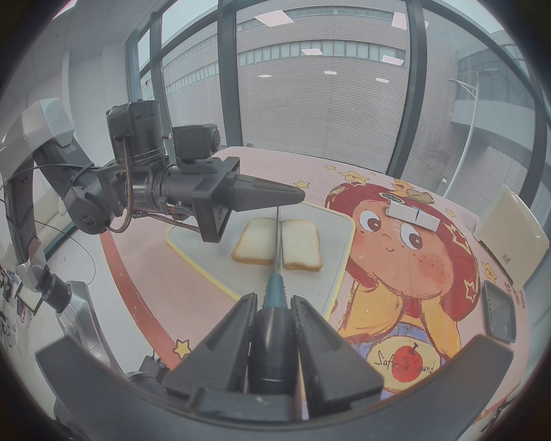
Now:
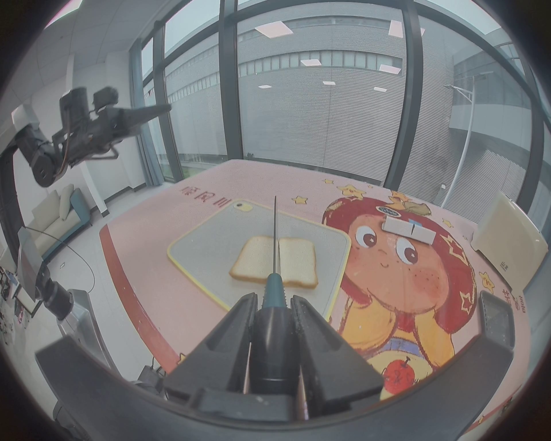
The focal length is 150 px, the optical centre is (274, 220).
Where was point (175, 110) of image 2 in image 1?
[173, 101]
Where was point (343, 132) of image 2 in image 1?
[344, 122]
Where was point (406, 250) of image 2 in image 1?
[411, 235]
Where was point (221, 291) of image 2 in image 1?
[221, 274]
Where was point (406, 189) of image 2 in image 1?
[407, 181]
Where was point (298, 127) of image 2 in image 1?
[299, 116]
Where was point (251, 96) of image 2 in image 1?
[251, 85]
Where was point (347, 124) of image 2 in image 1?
[348, 114]
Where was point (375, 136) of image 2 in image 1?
[376, 127]
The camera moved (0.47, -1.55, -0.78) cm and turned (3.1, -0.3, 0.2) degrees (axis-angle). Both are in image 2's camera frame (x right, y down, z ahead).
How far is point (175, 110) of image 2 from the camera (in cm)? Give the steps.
Match in image 1: (173, 101)
Lens distortion: too large to triangulate
Depth by eye ≈ 160.5 cm
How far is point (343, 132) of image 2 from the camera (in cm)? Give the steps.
Match in image 1: (344, 122)
Lens distortion: too large to triangulate
Depth by eye ≈ 97.2 cm
